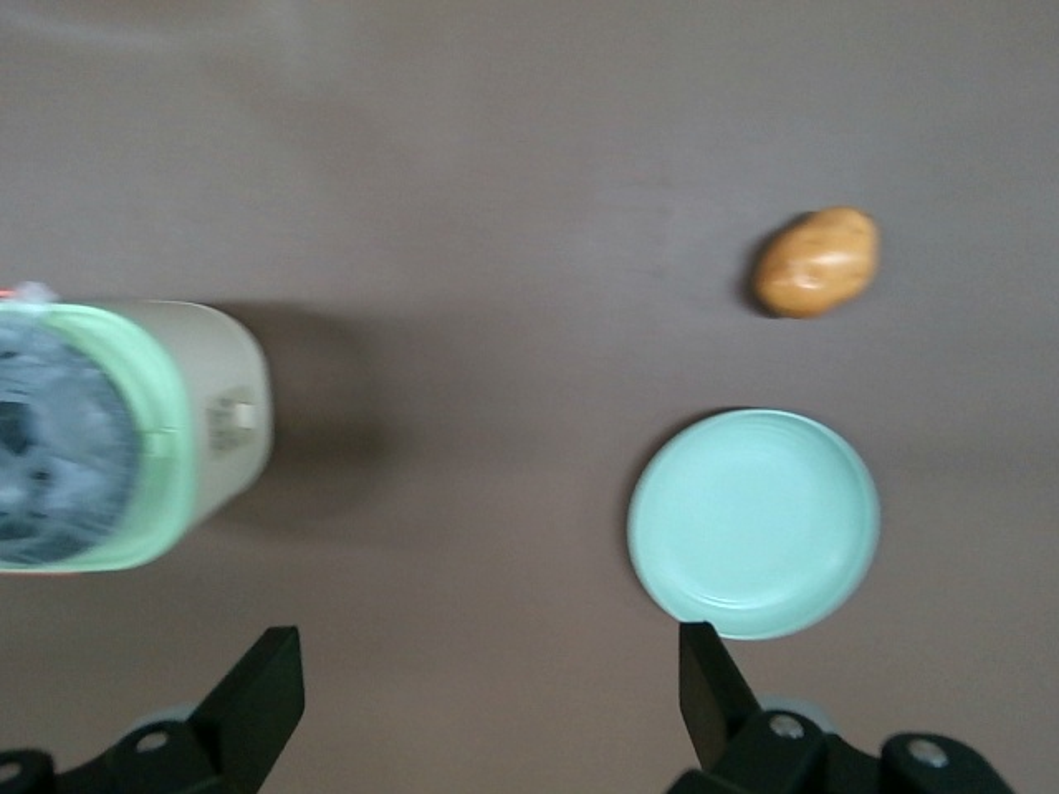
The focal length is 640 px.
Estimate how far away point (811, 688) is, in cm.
57.3
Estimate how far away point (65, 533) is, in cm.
35.5
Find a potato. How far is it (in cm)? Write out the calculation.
Location: (821, 263)
Edges: (756, 294), (877, 233)
Apparent size = √((877 − 756)² + (294 − 233)²) = 136 px
Physical size ≈ 9.4 cm
Depth = focal length × physical size / apparent size = 640 × 9.4 / 136 = 44.2 cm
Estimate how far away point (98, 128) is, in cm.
49.3
